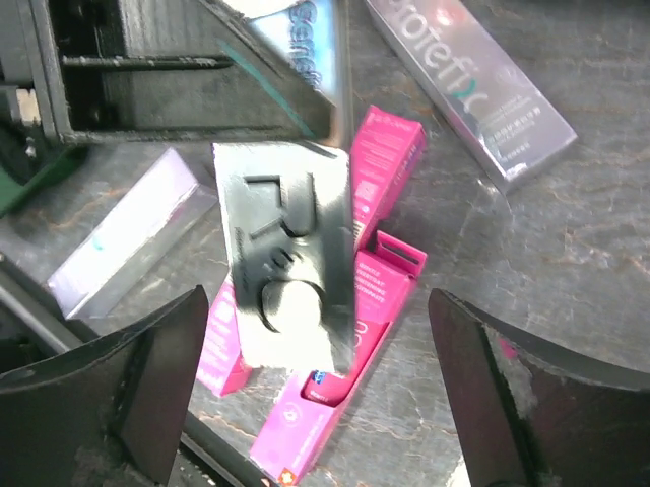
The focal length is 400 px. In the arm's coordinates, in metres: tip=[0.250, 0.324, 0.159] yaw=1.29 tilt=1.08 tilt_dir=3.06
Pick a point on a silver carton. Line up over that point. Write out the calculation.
Silver carton: at (513, 131)
Where the gripper would land: (318, 299)
Offset right in the image ≈ 0.084 m
Offset up in the image ≈ 0.098 m
Image right, in the arm's axes = (cos(yaw), sin(yaw)) = (cos(1.29), sin(1.29)) = (0.277, 0.961)
Image up, in the arm's axes = (-sin(yaw), cos(yaw)) = (-0.961, 0.277)
Move = offset right * image right + offset up * image up = 0.084 * (0.277, 0.961) + 0.098 * (-0.961, 0.277) = (-0.071, 0.108) m
Target = tip + move = (0.250, 0.324) + (-0.071, 0.108) = (0.179, 0.432) m
Distance to move = sqrt((-0.071)^2 + 0.108^2) = 0.129 m
Lined up to begin with (within 0.02 m)? 0.129 >= 0.02, so no
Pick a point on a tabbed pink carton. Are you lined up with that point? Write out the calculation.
Tabbed pink carton: at (299, 426)
Where the gripper would land: (318, 299)
Offset right in the image ≈ -0.057 m
Offset up in the image ≈ -0.078 m
Image right, in the arm's axes = (cos(yaw), sin(yaw)) = (cos(1.29), sin(1.29)) = (0.277, 0.961)
Image up, in the arm's axes = (-sin(yaw), cos(yaw)) = (-0.961, 0.277)
Move = offset right * image right + offset up * image up = -0.057 * (0.277, 0.961) + (-0.078) * (-0.961, 0.277) = (0.059, -0.076) m
Target = tip + move = (0.250, 0.324) + (0.059, -0.076) = (0.309, 0.248) m
Distance to move = sqrt(0.059^2 + (-0.076)^2) = 0.096 m
Lined up (within 0.02 m)? 0.096 >= 0.02, so no
